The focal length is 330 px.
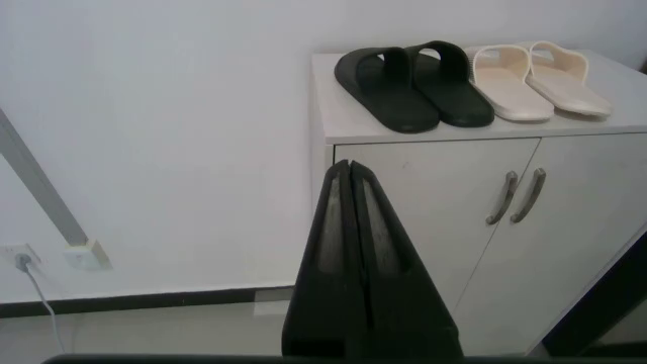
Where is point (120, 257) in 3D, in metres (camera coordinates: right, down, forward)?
(-0.458, 0.166, 0.752)

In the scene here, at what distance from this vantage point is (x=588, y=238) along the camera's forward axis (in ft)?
1.505

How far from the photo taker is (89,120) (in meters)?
0.545

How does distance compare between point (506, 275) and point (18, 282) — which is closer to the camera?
point (506, 275)

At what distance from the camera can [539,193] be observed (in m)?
0.382

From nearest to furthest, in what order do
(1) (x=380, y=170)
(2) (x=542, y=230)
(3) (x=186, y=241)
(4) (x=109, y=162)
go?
(1) (x=380, y=170) < (2) (x=542, y=230) < (4) (x=109, y=162) < (3) (x=186, y=241)

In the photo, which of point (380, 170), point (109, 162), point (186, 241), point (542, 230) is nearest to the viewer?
point (380, 170)

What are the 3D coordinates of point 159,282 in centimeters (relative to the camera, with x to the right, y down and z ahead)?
(-40.5, 24.4, 82.3)

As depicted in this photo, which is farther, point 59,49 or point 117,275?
point 117,275

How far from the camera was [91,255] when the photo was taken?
708 mm

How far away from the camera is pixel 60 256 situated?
73.0 centimetres

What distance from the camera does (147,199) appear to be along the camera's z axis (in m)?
0.656

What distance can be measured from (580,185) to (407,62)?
0.258 meters

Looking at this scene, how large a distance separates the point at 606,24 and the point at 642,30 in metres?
0.075

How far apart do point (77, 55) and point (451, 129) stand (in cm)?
53.2

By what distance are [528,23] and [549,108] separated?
0.273 m

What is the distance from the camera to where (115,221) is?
68.4 cm

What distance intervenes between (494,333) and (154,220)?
72.5 centimetres

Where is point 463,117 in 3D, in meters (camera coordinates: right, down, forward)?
(0.142, -0.067, 0.327)

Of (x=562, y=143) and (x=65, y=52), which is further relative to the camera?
(x=65, y=52)

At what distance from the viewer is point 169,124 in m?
0.565

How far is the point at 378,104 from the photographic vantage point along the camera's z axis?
33.7 cm

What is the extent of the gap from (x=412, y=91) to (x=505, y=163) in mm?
129
